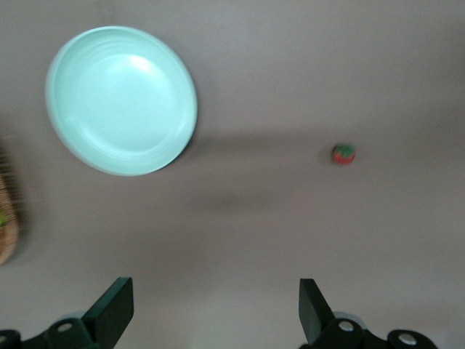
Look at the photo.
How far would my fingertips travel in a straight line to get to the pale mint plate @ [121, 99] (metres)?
About 0.329 m.
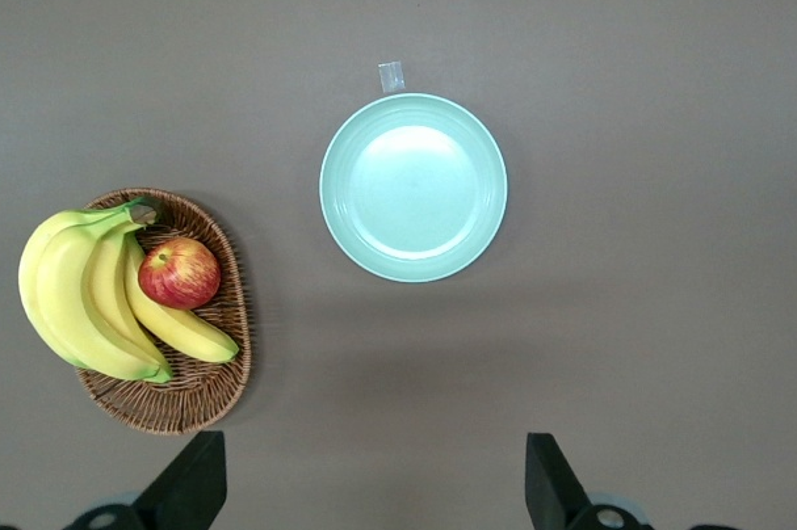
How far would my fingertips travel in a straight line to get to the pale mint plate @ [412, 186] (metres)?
About 0.410 m.
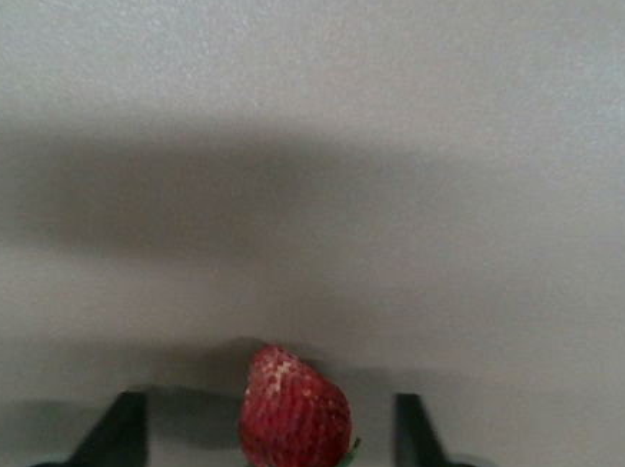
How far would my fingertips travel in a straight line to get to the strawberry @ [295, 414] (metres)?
About 0.035 m.
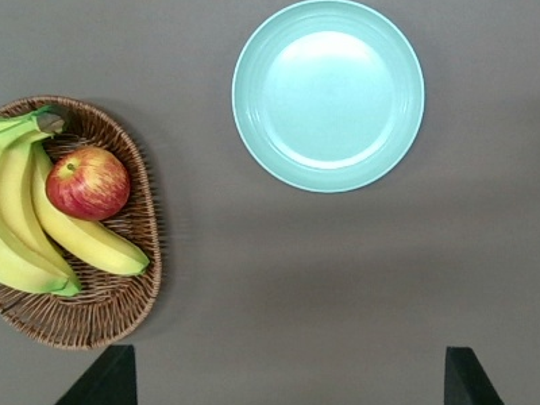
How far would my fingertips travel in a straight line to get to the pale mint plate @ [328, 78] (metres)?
About 0.413 m.
